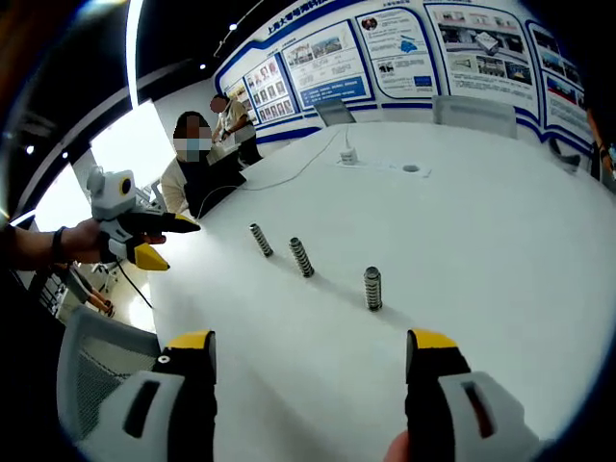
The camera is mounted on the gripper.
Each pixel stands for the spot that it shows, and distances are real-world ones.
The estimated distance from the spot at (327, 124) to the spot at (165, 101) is 3.77 m.
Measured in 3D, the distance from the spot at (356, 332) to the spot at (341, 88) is 2.56 m.
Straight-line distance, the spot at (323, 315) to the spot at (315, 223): 0.18 m.
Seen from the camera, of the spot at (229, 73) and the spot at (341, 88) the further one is the spot at (229, 73).
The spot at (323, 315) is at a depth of 0.21 m.
